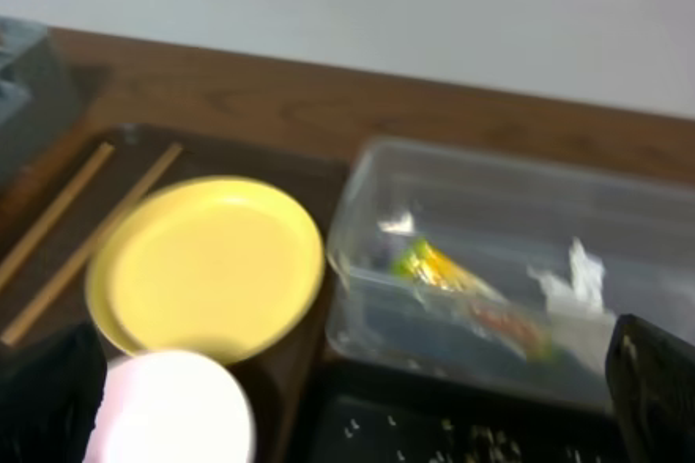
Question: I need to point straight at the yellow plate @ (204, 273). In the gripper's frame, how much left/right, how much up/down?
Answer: Left 11.9 cm, down 17.7 cm.

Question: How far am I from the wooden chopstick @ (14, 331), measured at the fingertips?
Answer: 39.4 cm.

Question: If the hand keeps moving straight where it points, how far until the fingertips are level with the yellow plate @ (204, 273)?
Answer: 28.0 cm.

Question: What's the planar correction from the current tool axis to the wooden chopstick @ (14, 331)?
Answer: Left 25.4 cm, down 19.6 cm.

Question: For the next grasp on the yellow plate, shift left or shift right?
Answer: Left.

